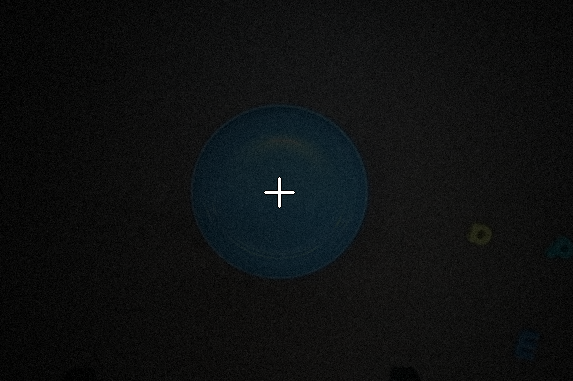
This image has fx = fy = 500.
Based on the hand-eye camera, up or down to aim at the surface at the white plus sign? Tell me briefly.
It's up.
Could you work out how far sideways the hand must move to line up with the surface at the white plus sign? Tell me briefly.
Approximately 1.3 cm to the right.
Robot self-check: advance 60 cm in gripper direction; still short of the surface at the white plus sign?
no
